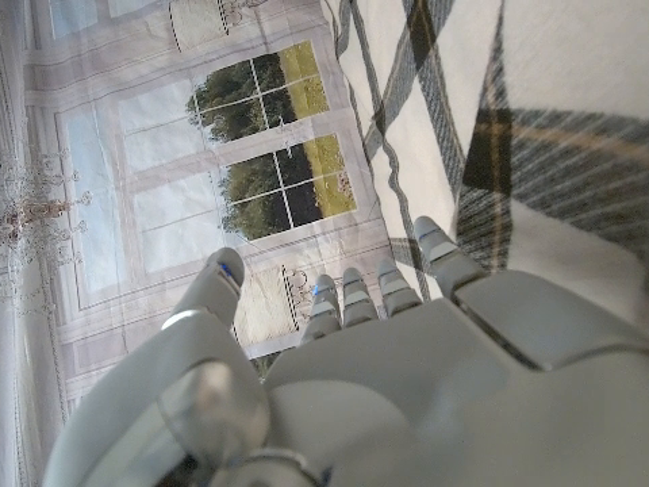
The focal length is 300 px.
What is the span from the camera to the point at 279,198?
1.881 ft

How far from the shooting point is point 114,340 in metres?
0.538

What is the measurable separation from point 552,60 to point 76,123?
812 millimetres

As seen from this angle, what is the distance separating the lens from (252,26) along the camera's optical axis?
636 mm

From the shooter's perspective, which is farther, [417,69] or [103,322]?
[103,322]

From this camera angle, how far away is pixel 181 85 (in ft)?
2.039

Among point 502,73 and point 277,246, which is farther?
point 277,246

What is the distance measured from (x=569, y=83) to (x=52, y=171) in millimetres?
821

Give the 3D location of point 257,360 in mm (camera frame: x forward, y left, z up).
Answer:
(522, 119, -190)

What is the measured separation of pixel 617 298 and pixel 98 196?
74.4 cm

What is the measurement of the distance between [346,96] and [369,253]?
291 millimetres

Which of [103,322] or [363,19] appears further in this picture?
[103,322]

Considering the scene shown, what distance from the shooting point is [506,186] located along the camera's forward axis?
147 millimetres

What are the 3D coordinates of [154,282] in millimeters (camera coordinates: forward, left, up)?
(552, 318, -66)

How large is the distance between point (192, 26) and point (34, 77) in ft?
1.202

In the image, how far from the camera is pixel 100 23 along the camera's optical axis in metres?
0.661

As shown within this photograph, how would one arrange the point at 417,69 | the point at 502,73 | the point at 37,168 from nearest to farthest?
the point at 502,73, the point at 417,69, the point at 37,168

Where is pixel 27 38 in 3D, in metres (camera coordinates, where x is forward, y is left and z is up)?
(0.667, 0.668, 0.423)

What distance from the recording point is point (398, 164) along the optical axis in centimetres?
36.3

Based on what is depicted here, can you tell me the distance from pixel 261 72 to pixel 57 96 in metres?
0.448

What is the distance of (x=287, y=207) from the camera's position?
57.0 cm

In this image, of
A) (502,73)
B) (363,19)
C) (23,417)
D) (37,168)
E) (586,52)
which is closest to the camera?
(586,52)

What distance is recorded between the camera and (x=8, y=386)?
1.741 feet
